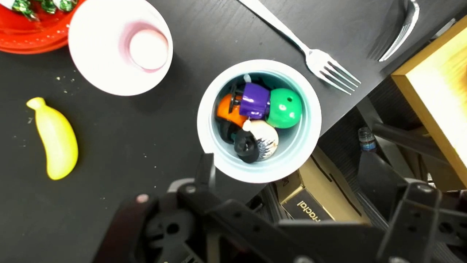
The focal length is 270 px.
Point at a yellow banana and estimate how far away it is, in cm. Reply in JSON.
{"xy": [56, 138], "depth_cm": 29.6}
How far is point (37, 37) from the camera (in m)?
0.251
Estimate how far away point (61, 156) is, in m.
0.302
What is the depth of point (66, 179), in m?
0.333
